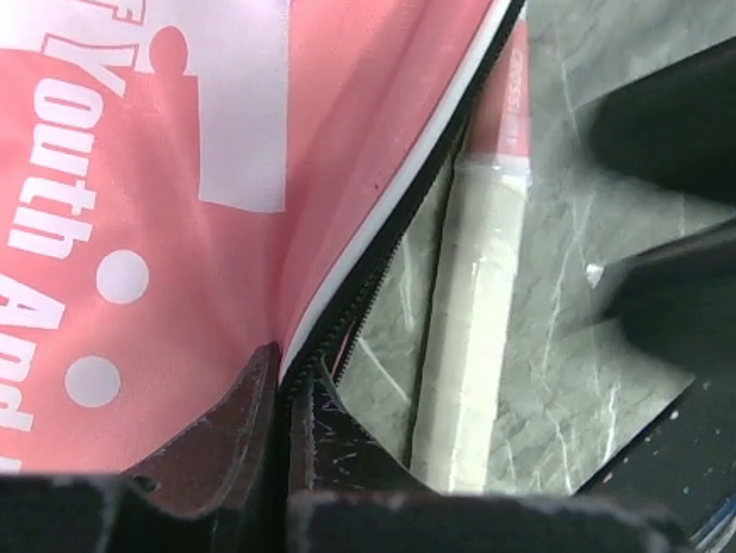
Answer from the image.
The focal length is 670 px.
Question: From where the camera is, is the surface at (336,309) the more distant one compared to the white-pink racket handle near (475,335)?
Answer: nope

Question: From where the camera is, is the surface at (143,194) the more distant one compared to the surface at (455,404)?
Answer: nope

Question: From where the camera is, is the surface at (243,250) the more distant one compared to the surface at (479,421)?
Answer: nope

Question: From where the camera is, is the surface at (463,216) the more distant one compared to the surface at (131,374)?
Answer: yep

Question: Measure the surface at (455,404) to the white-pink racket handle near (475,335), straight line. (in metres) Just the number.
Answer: 0.023

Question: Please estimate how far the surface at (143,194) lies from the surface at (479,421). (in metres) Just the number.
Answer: 0.126

